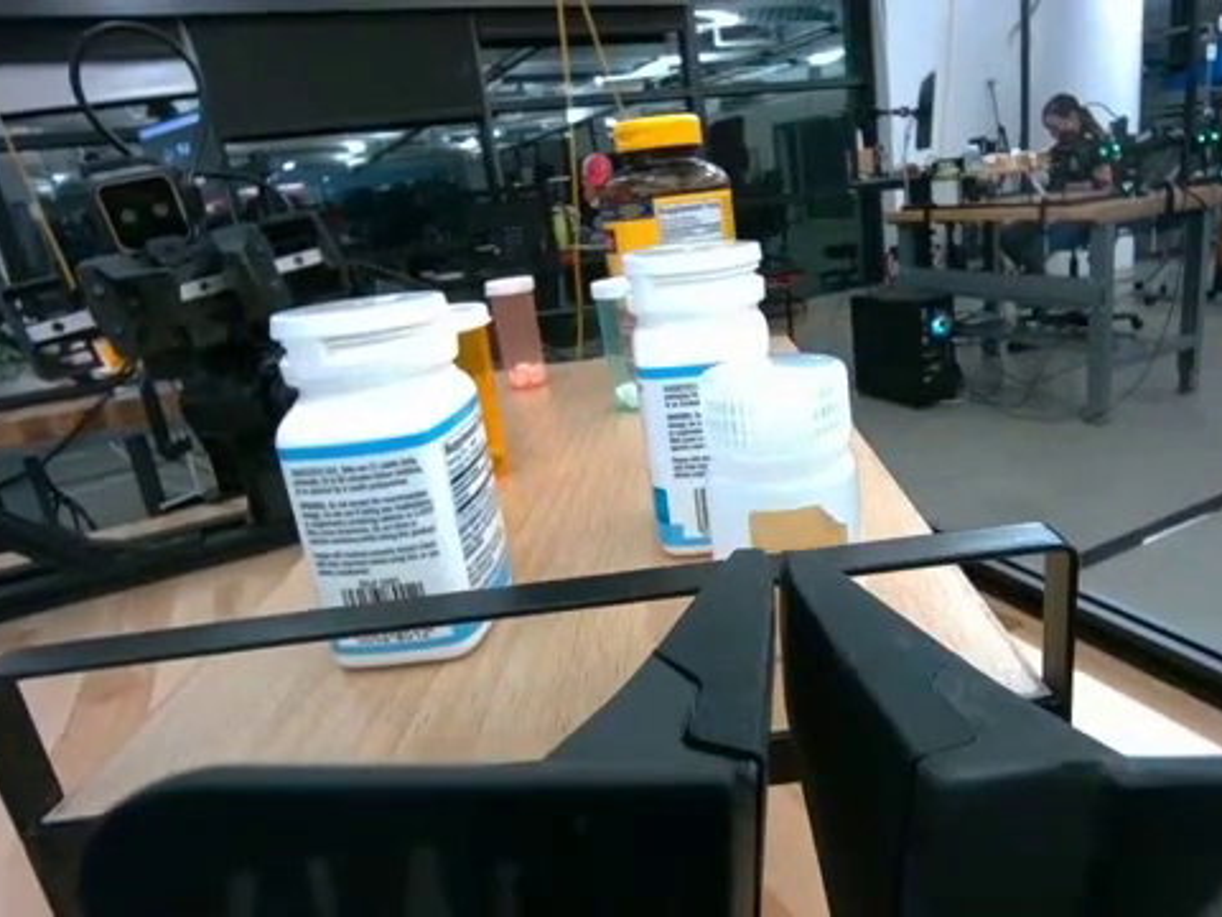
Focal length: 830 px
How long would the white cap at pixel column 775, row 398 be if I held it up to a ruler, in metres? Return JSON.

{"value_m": 0.035}

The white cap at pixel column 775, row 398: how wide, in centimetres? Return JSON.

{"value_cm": 2.3}

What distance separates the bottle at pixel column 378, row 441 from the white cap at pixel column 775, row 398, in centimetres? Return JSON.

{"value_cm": 9.9}

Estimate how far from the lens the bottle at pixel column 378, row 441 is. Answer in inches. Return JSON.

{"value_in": 8.1}

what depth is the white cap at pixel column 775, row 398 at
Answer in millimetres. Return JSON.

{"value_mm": 190}

